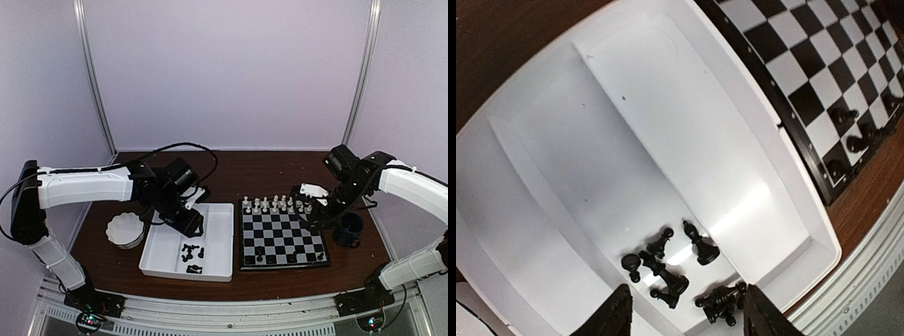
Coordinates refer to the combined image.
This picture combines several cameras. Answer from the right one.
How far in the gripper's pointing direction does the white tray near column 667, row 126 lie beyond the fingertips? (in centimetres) 11.0 centimetres
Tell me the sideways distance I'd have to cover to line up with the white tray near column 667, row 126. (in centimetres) left by 1.7 centimetres
